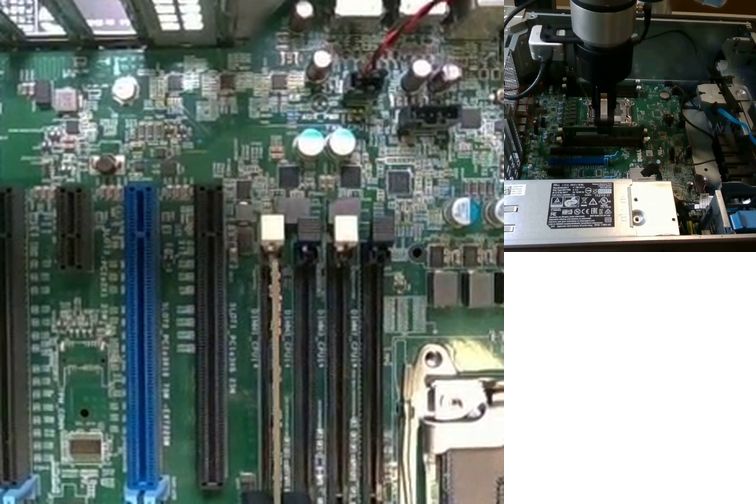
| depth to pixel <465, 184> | 19.9 cm |
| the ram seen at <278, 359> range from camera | 19.4 cm |
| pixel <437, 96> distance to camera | 19.9 cm |
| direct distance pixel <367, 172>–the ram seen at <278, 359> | 6.4 cm |
